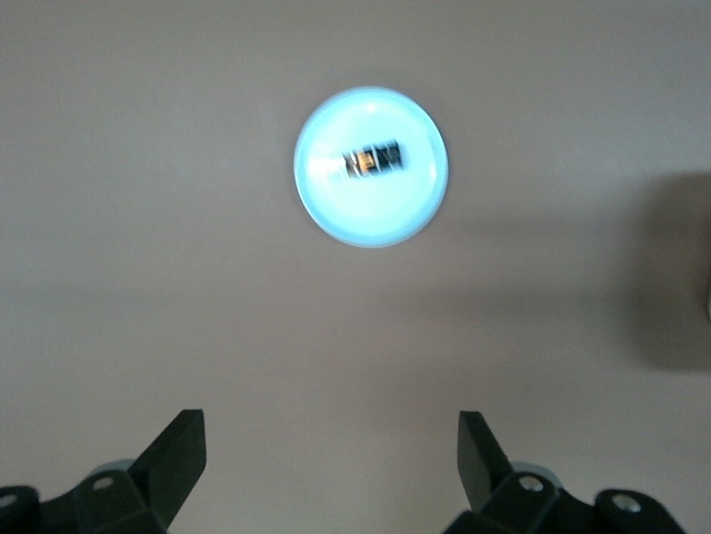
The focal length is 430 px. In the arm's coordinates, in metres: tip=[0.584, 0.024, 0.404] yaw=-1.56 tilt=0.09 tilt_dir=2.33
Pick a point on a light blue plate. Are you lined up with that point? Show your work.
Light blue plate: pixel (373, 210)
Going straight down, the gripper lands at: (373, 271)
Gap right in the picture ≈ 0.003 m
Gap up in the picture ≈ 0.079 m
Picture right, in the arm's axes = (cos(yaw), sin(yaw)) = (cos(-1.56), sin(-1.56)) = (0.011, -1.000)
Picture up, in the arm's axes = (-sin(yaw), cos(yaw)) = (1.000, 0.011)
Move = gap right · picture right + gap up · picture up = 0.003 · (0.011, -1.000) + 0.079 · (1.000, 0.011) = (0.079, -0.002) m
Target = tip + move = (0.584, 0.024) + (0.079, -0.002) = (0.663, 0.022) m
Distance to move = √(0.079² + (-0.002)²) = 0.079 m
Lined up (within 0.02 m)? 0.079 ≥ 0.02, so no
